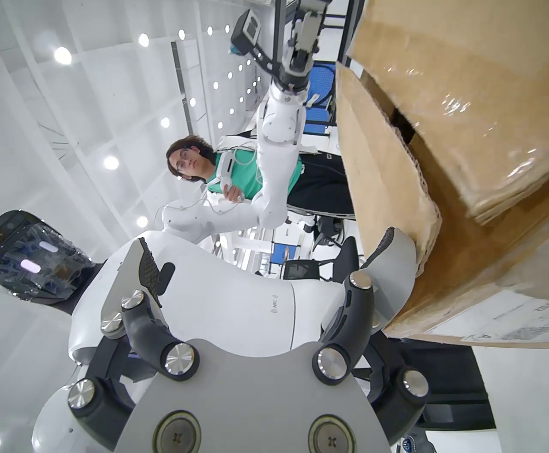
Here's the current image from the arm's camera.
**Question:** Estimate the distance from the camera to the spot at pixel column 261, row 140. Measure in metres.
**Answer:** 0.5

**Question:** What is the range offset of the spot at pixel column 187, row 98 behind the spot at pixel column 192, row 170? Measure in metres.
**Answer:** 3.3

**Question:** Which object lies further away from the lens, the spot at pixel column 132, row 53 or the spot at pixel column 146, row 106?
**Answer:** spot at pixel column 146, row 106

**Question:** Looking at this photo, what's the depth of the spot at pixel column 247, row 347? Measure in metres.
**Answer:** 0.4

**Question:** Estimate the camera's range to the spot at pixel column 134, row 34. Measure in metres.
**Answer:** 3.1

